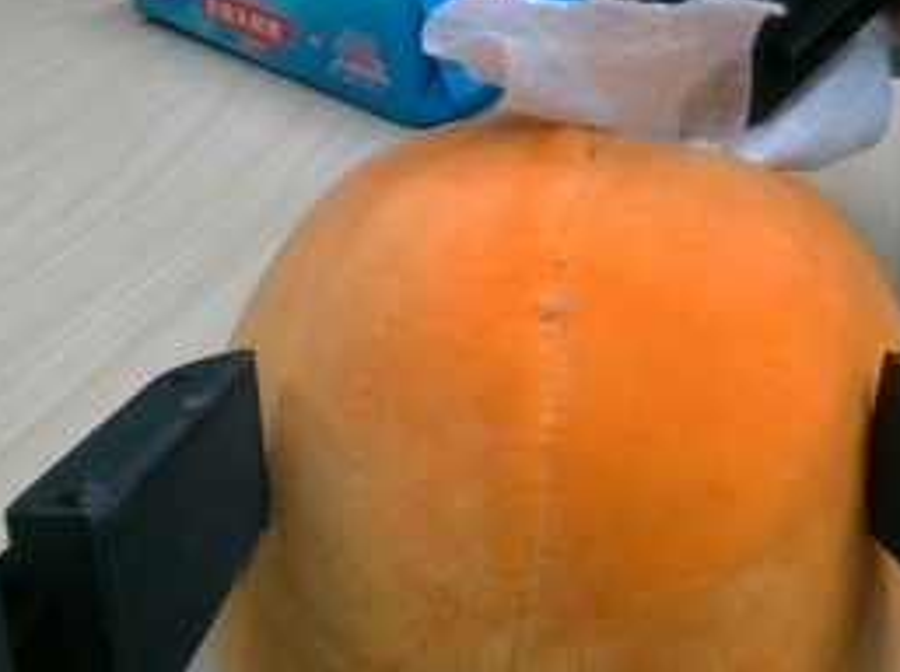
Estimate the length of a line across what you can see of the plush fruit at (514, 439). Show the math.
Actual span ~ 7.3 cm
Edges: (267, 439), (866, 439)
Span in pixels = 866 - 267 = 599 px
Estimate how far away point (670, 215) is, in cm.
9.1
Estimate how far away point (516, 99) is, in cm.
9.7
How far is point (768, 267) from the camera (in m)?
0.091
